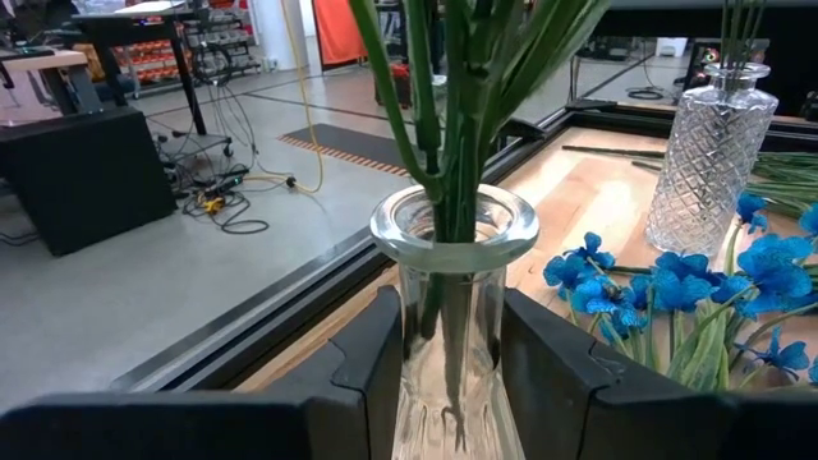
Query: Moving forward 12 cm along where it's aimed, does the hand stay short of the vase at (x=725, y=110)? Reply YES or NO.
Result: YES
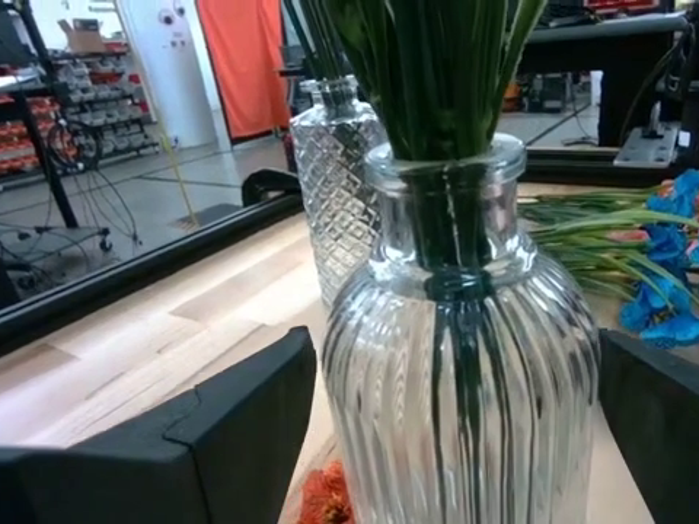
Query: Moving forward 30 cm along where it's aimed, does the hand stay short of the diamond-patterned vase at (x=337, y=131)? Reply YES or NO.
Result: NO
